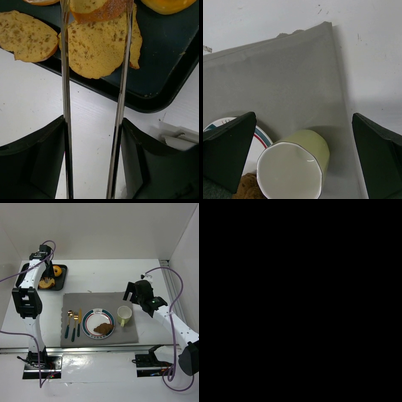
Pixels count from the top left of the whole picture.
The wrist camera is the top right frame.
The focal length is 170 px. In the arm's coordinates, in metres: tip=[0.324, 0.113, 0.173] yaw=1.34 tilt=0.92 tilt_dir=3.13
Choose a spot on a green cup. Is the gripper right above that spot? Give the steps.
Green cup: pixel (293, 167)
Going straight down, the gripper lands at: (330, 107)
Offset right in the image ≈ -0.051 m
Offset up in the image ≈ -0.092 m
Image right, in the arm's axes = (cos(yaw), sin(yaw)) = (cos(1.34), sin(1.34)) = (0.229, 0.973)
Image up, in the arm's axes = (-sin(yaw), cos(yaw)) = (-0.973, 0.229)
Move = offset right × image right + offset up × image up = -0.051 × (0.229, 0.973) + (-0.092) × (-0.973, 0.229) = (0.078, -0.071) m
Target = tip + move = (0.324, 0.113) + (0.078, -0.071) = (0.402, 0.042) m
Length of the move = √(0.078² + (-0.071)²) = 0.105 m
Lined up (within 0.02 m)? 0.105 ≥ 0.02, so no
